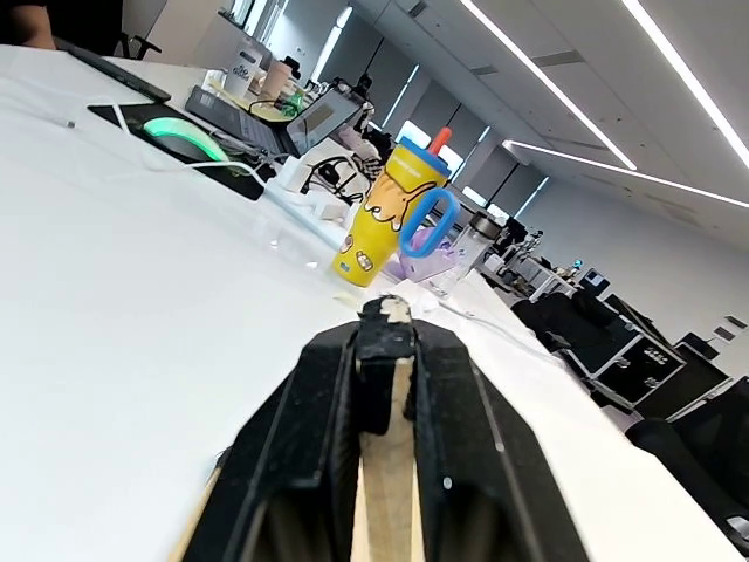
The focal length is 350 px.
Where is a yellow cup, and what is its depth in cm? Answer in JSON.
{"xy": [412, 172], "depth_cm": 46.5}
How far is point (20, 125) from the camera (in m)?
0.341
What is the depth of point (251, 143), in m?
0.780
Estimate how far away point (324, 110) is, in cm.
96.9
